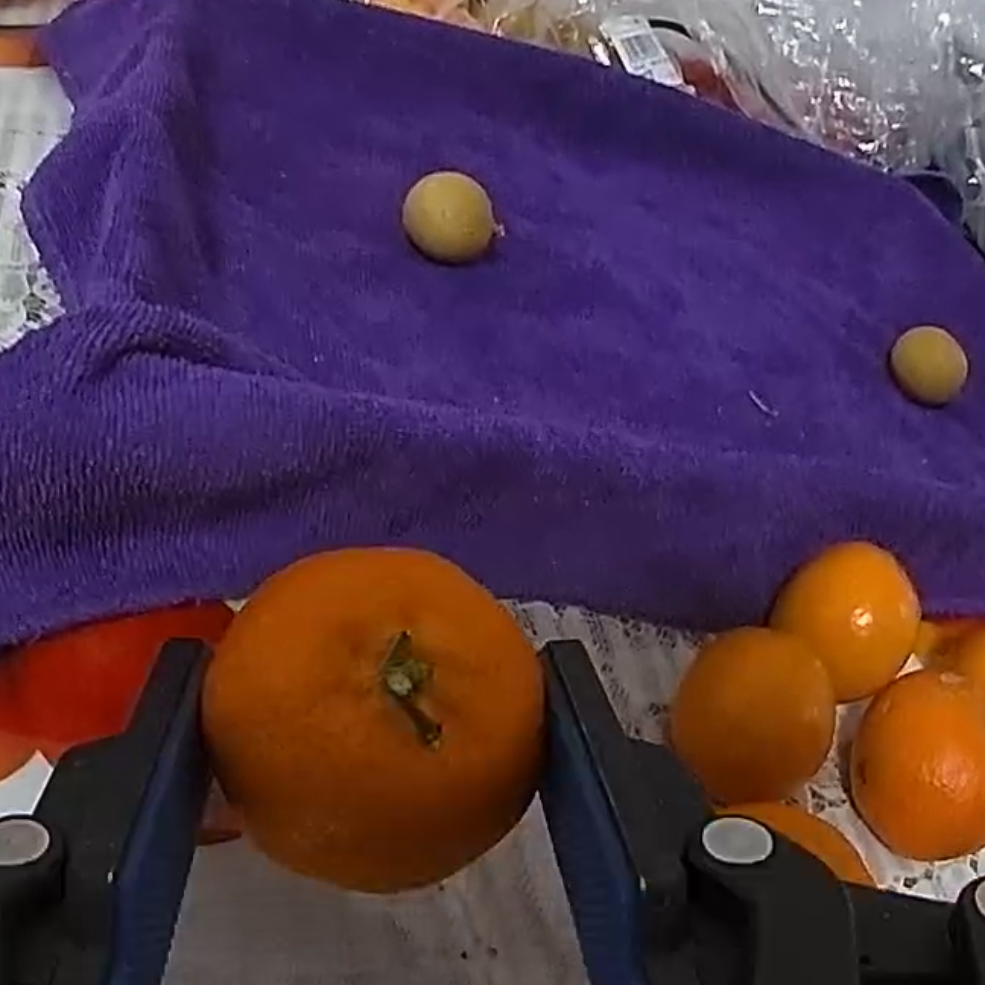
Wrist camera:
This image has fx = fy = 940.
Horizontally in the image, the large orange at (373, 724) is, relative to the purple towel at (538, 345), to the left.
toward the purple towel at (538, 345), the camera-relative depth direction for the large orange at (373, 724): farther
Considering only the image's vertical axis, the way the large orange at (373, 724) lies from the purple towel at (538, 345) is down.
